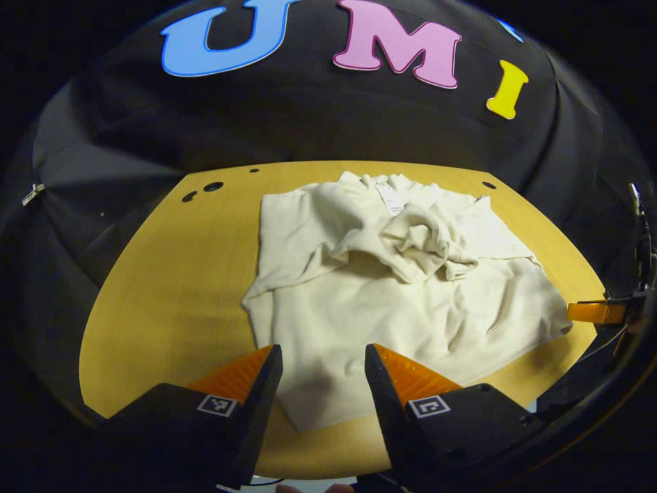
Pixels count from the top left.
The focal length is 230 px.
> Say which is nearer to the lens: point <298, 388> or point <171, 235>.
Between point <298, 388> and point <171, 235>, the one that comes first in depth is point <298, 388>.
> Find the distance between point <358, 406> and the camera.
The range from the camera to point <358, 406> is 5.6 inches.
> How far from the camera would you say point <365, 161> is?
As far as I can tell, point <365, 161> is 23.4 inches from the camera.
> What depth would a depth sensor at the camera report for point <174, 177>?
Seen from the camera, point <174, 177> lies at a depth of 20.8 inches.
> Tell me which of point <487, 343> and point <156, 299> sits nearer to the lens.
Between point <487, 343> and point <156, 299>, the lens is nearest to point <487, 343>.
